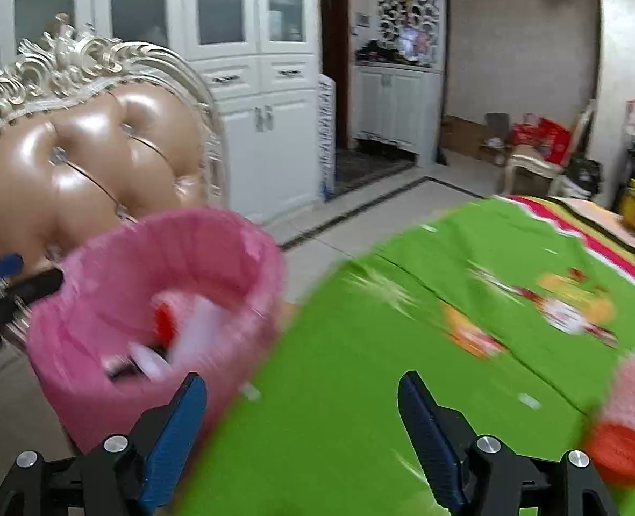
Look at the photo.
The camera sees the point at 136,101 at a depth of 0.430 meters.
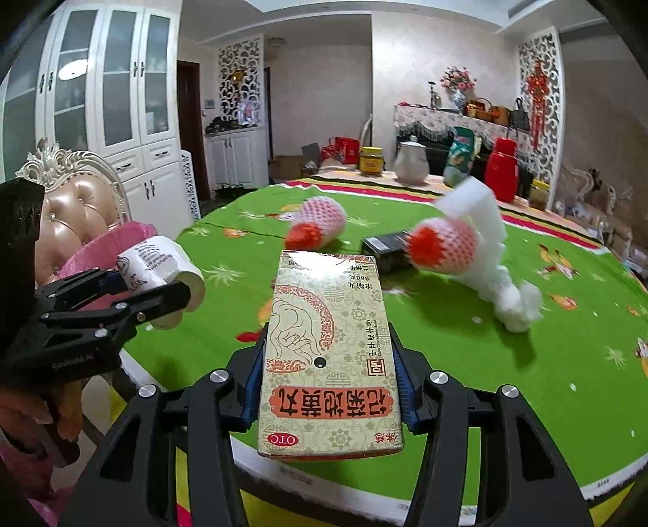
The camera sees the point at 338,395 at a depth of 0.082 meters.
